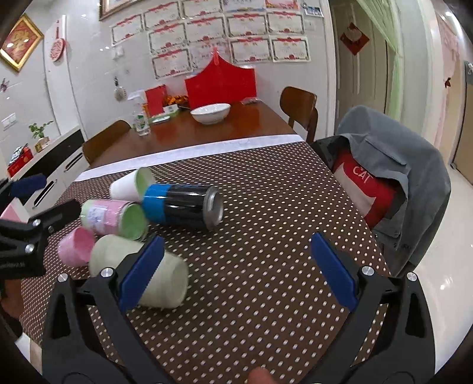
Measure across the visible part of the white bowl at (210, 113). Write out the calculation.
Actual size ≈ 14.8 cm
Edges: (193, 117), (229, 110)
Size in pixels = sqrt((229 - 193)^2 + (117 - 110)^2) = 37 px
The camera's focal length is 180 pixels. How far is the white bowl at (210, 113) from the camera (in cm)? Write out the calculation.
Depth = focal length * actual size / size in pixels = 180 * 14.8 / 37 = 72.0 cm
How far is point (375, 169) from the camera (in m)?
0.425
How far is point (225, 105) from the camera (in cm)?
75.3
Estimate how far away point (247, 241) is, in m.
0.244
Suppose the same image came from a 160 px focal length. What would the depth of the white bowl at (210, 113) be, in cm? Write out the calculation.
Depth = focal length * actual size / size in pixels = 160 * 14.8 / 37 = 64.0 cm
